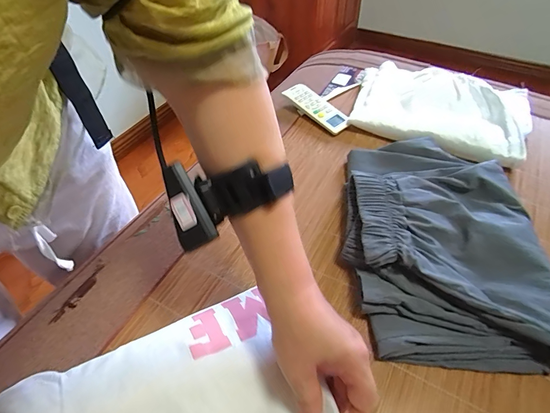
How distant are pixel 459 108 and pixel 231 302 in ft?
1.563

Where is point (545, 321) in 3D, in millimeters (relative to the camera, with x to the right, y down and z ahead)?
(259, 110, 334)

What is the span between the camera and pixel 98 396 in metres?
0.264

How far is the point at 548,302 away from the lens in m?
0.351

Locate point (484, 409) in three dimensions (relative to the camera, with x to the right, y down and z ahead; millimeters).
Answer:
(190, 185, 318)

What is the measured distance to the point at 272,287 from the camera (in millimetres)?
259

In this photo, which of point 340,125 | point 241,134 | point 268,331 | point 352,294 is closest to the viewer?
point 241,134

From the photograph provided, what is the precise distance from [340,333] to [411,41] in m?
2.079

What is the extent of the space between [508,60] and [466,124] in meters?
1.692

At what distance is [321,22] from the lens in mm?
1594

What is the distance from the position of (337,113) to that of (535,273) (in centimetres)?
36.2

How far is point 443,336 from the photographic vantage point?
344mm

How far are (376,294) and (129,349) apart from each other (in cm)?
24.0

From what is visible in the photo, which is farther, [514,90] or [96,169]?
[514,90]

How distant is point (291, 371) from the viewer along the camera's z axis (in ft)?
0.839

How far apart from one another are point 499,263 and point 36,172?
482mm

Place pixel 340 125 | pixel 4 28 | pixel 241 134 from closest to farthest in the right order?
pixel 4 28
pixel 241 134
pixel 340 125

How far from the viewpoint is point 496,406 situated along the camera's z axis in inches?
12.62

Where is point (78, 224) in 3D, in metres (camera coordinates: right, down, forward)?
(-0.253, 0.023, 0.450)

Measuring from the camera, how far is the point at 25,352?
360 millimetres

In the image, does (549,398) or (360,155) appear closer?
(549,398)

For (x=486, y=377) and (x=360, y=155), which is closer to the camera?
(x=486, y=377)

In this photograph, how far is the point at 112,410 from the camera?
10.10 inches
